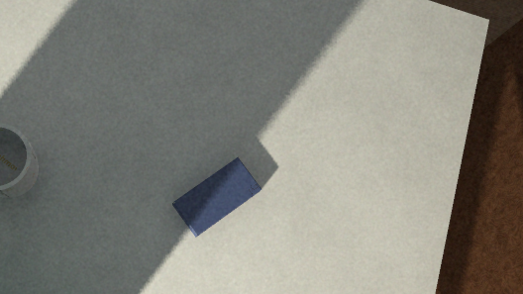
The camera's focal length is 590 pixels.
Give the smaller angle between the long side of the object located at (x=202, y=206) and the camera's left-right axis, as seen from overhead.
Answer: 37 deg.
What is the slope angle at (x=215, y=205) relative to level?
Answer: 0 deg.
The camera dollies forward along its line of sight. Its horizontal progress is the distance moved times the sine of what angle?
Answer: 18 deg.
